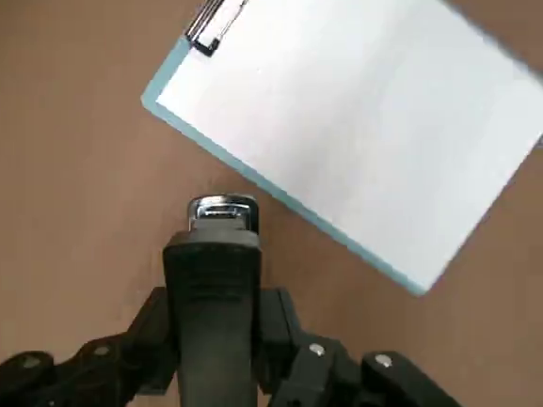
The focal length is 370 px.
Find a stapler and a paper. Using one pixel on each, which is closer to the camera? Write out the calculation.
Stapler: pixel (213, 289), depth ≈ 11.5 cm
Paper: pixel (363, 120), depth ≈ 31.4 cm
Comparison: 11.5 < 31.4
Closer to the camera: stapler
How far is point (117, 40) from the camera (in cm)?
29.5
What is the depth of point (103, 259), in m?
0.312
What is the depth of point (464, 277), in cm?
33.7
